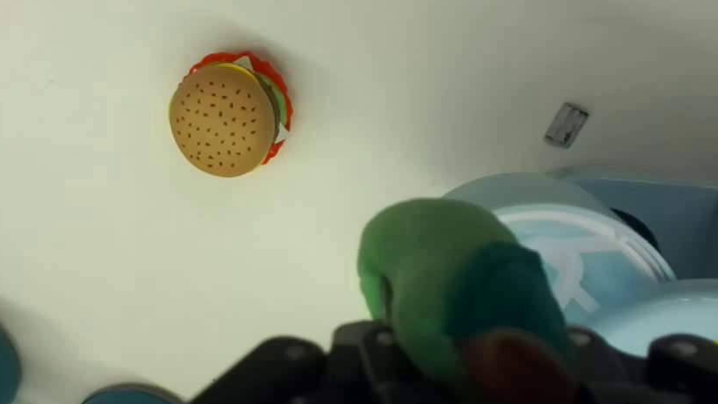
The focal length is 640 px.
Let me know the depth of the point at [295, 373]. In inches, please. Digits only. 4.5
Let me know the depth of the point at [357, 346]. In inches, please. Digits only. 4.9
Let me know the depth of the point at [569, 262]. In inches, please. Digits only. 11.3
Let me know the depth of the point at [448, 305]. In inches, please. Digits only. 5.1
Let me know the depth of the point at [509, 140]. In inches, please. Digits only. 16.8
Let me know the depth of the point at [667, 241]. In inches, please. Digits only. 15.7
